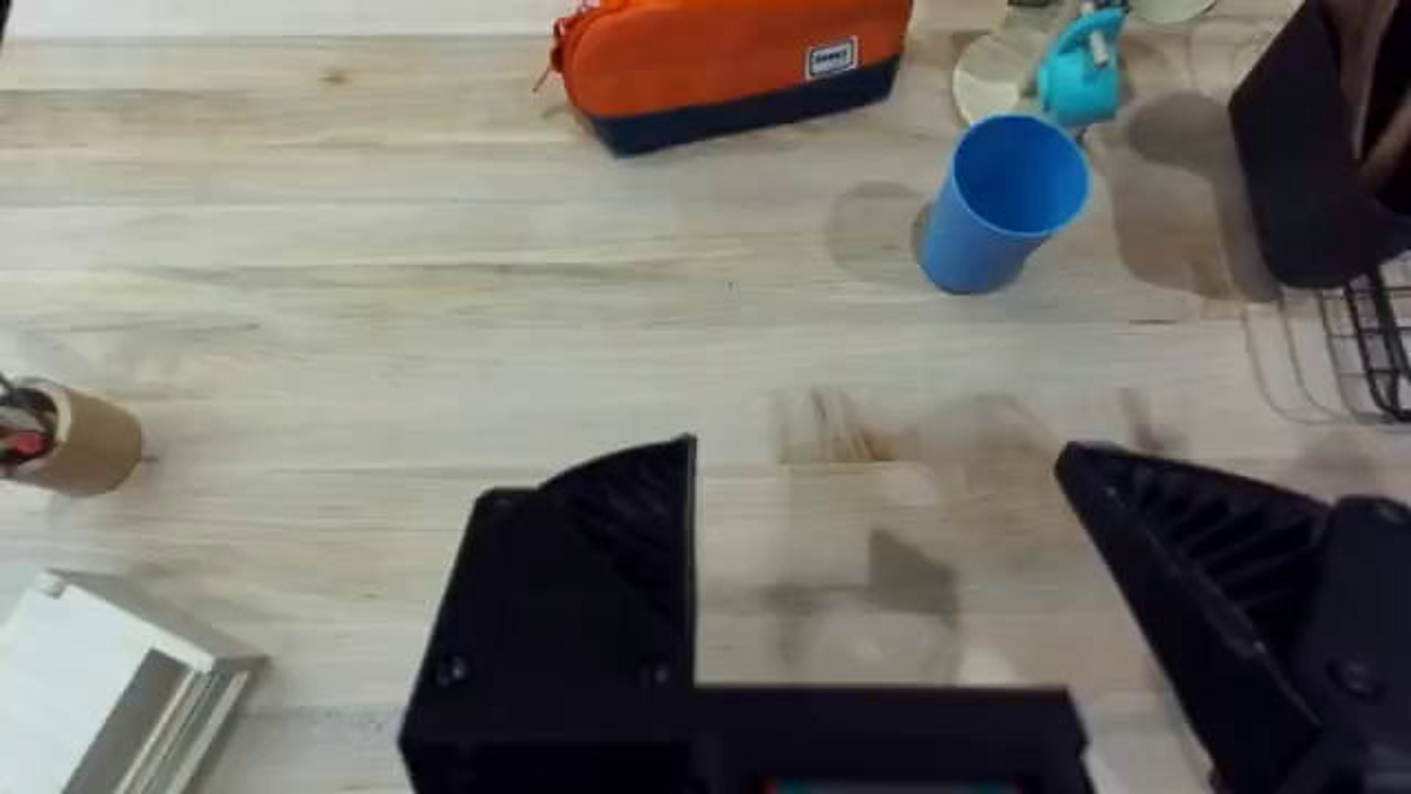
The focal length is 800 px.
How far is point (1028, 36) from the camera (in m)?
0.577
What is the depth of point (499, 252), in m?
0.541
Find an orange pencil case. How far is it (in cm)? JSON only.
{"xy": [688, 69], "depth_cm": 50.5}
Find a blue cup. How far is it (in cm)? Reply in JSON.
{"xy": [1010, 199], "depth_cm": 50.0}
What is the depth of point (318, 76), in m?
0.582
